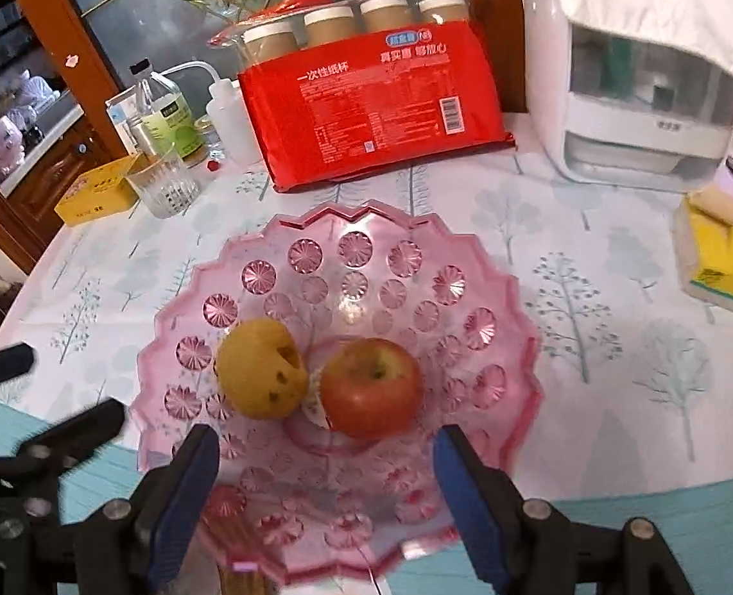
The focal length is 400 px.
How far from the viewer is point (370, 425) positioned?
23.8 centimetres

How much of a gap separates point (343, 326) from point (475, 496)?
247mm

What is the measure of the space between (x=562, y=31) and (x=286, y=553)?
444 millimetres

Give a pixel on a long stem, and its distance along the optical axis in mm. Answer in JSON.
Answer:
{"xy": [379, 594], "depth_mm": 199}

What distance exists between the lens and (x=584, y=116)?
310 millimetres

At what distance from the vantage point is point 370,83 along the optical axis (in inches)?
14.54

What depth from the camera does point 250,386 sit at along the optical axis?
241 mm

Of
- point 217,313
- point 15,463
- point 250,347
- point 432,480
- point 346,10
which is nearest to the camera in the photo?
point 15,463

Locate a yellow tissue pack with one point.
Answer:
(729, 258)

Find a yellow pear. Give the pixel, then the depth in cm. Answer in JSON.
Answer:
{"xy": [260, 370], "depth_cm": 24.2}

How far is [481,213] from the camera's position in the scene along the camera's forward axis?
383 millimetres

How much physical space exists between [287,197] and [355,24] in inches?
8.70

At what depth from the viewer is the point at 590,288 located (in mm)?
309

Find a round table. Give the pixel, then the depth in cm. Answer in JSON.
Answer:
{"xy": [613, 451], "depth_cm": 22.6}

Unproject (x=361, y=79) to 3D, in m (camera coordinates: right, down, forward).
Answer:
(0.000, -0.229, 0.366)

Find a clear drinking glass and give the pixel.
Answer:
(164, 184)

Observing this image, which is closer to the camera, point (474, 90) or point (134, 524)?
point (134, 524)

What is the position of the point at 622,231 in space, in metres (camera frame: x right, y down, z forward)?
(0.267, -0.073, 0.341)

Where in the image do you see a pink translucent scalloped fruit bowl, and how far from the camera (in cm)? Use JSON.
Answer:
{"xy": [357, 258], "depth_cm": 32.1}

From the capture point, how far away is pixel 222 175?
20.33 inches

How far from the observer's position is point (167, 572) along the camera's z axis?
5.5cm

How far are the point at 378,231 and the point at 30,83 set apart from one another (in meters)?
1.788

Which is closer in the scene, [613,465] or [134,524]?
[134,524]
